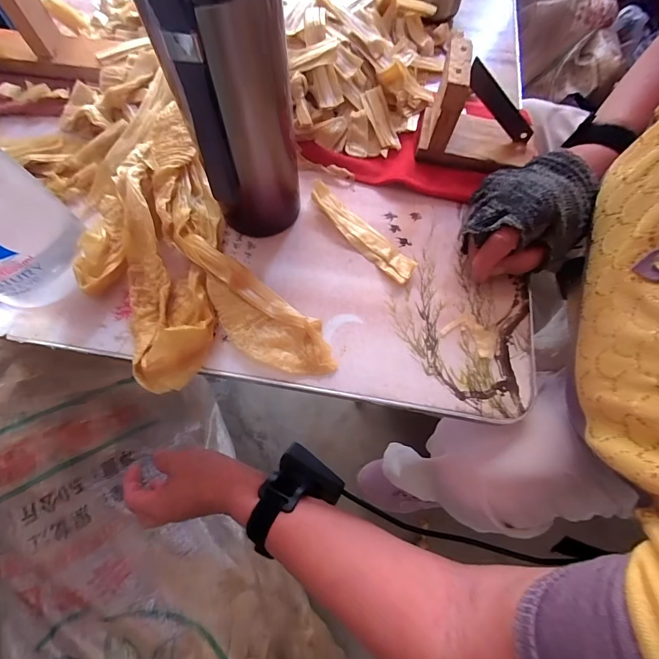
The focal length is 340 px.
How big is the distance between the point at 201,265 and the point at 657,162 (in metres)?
0.322

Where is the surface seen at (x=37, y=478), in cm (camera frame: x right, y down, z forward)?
(-37.1, 19.0, 43.4)

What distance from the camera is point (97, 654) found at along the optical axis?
0.400 meters

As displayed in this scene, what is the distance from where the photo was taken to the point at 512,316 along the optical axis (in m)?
0.294

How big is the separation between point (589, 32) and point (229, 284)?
103.8cm

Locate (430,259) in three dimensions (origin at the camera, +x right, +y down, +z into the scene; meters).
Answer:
(0.092, -0.064, 0.312)

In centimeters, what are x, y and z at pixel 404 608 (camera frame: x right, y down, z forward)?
(5.0, 18.6, 22.8)

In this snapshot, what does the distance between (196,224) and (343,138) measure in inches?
6.61

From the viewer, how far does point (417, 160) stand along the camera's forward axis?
343 mm

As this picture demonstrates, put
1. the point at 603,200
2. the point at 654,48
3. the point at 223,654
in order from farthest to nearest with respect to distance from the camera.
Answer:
the point at 223,654, the point at 654,48, the point at 603,200

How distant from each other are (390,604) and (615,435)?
18.5 cm

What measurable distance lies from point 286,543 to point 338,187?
32.1 cm

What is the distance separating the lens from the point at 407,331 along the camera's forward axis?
0.941ft

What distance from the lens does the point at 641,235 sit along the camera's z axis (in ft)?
0.705

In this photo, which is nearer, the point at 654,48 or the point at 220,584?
the point at 654,48

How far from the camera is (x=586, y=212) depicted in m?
0.272

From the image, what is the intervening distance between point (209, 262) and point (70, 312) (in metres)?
0.129

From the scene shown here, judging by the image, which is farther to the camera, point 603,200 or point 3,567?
point 3,567

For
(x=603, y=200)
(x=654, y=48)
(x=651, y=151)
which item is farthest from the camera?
(x=654, y=48)

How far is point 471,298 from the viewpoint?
0.980 feet

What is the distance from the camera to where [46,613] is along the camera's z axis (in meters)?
0.417

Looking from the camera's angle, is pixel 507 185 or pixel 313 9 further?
pixel 313 9

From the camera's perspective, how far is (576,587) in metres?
0.176
